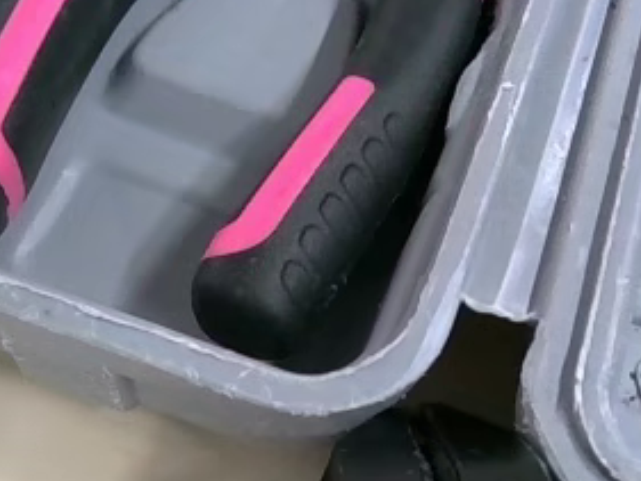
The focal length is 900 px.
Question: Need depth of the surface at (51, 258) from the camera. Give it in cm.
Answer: Approximately 10.4 cm

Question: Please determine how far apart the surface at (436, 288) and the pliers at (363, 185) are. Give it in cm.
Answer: Approximately 1.6 cm

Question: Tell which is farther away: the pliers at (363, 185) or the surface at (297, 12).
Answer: The surface at (297, 12)

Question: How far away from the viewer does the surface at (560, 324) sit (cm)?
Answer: Approximately 8.1 cm

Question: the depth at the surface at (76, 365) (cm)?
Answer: Approximately 8.8 cm

